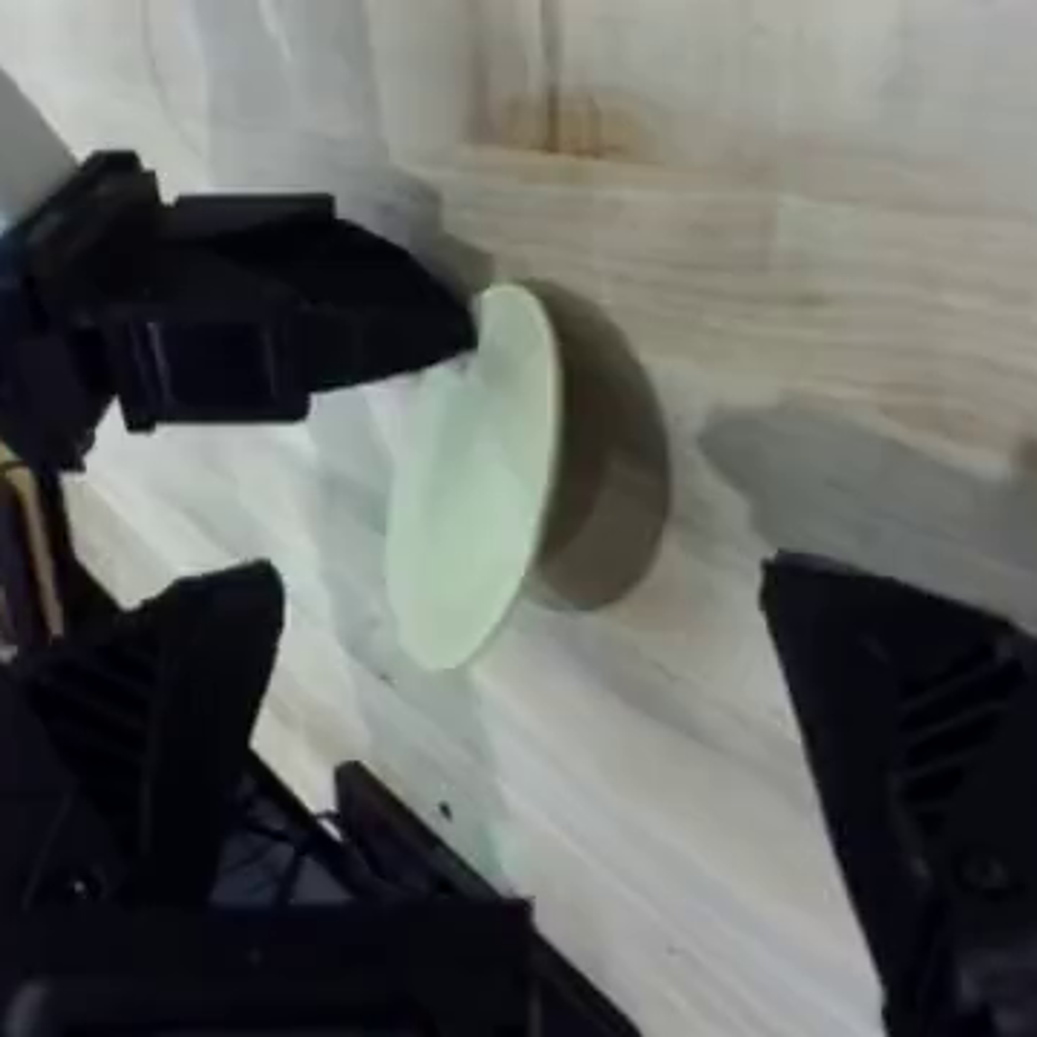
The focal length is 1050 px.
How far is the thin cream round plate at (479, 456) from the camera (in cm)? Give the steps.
True size ≈ 11.3 cm
Edges: (441, 668), (508, 285)
Size in the image = √((508 − 441)² + (668 − 285)²) = 389 px
Depth = focal length × true size ÷ size in the image = 1050 × 11.3 ÷ 389 = 30.5 cm
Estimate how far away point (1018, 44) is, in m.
0.185
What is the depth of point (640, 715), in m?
0.319
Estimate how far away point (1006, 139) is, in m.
0.191
